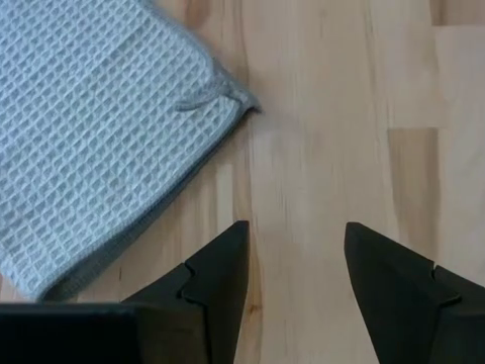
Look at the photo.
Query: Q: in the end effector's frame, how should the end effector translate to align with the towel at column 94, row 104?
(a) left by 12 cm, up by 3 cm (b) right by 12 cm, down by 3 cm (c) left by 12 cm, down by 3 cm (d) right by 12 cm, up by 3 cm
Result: a
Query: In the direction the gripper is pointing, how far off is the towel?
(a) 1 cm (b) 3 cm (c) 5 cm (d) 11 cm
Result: d
